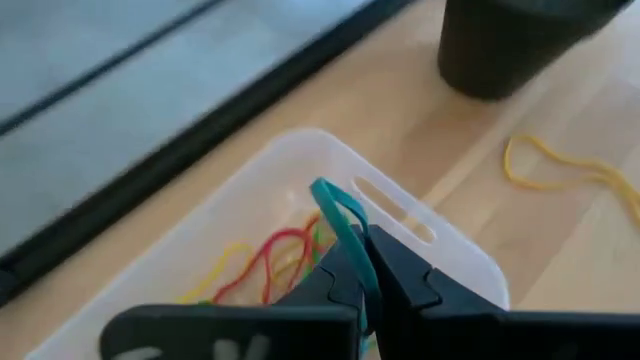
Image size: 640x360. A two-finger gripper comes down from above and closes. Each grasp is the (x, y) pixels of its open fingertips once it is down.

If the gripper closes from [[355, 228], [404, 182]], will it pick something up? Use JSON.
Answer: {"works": true}

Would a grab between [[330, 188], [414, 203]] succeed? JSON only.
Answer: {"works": false, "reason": "slips"}

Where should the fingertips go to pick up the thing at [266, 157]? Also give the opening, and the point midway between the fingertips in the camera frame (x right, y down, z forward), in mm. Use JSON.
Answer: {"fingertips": [[385, 251], [406, 182]], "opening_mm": 46, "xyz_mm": [43, 19, 191]}

